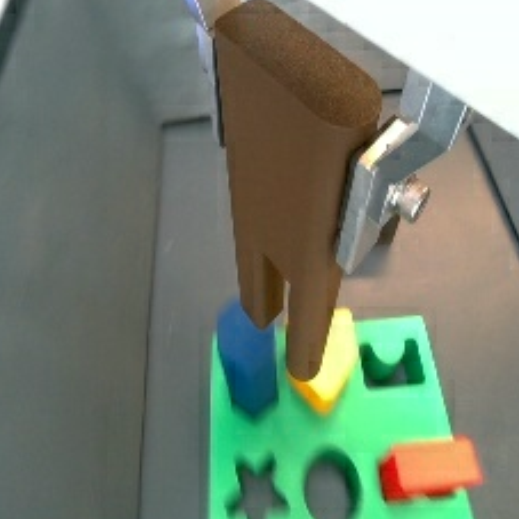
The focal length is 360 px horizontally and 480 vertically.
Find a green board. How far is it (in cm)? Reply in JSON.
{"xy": [369, 419], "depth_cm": 34.5}
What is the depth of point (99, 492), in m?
0.337
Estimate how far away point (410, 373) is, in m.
0.394
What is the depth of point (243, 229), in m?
0.185
